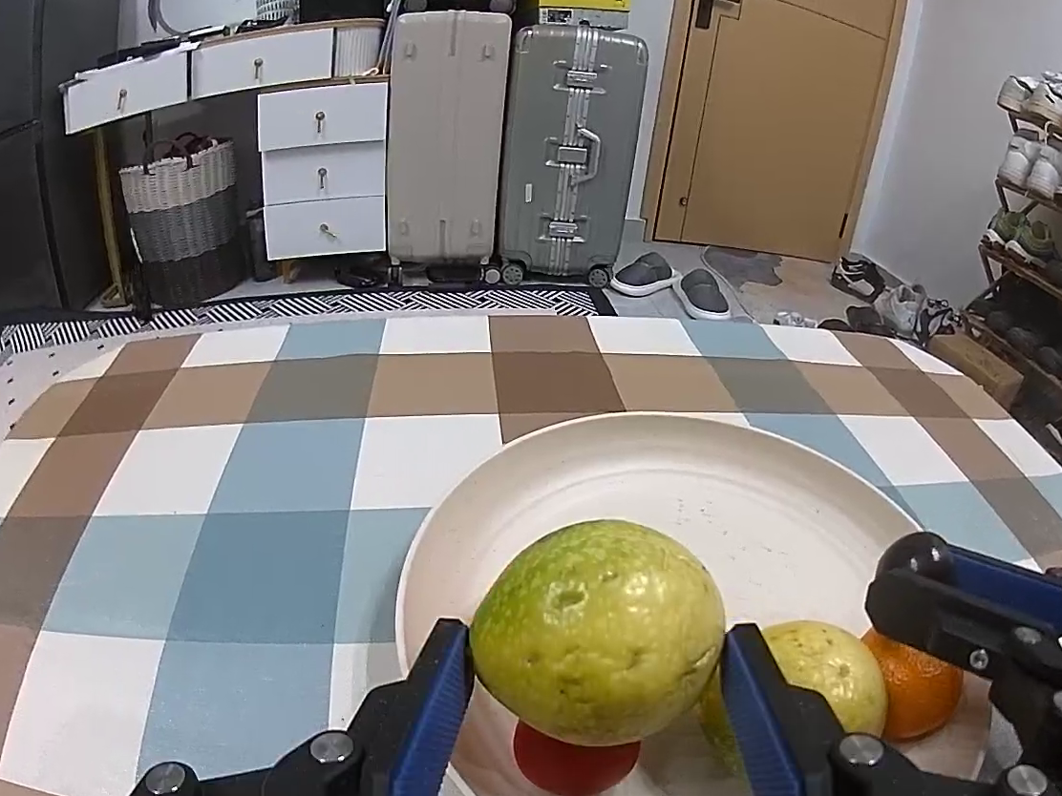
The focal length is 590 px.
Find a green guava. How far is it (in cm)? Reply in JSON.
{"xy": [599, 629], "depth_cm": 10.0}
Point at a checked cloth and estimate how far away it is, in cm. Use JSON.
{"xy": [164, 553], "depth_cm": 18.7}
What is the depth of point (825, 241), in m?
2.54
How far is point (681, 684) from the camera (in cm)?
10.5
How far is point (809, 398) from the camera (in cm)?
34.7
